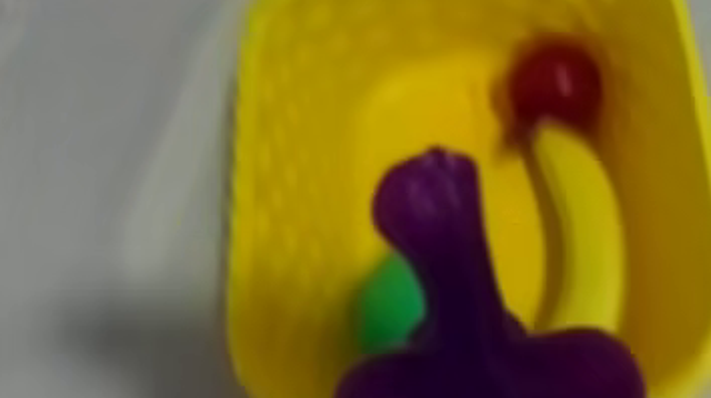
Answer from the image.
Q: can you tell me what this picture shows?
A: a blurry view past a purple gripper into a yellow basket holding a banana, a shiny round red object and a green object.
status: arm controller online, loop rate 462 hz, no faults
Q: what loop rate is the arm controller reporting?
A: 462 hz
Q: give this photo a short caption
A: a purple gripper over a yellow basket with colorful items inside.
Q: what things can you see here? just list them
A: yellow basket, banana, round red object, green object, purple gripper
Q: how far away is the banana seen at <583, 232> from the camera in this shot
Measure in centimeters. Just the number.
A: 35.8
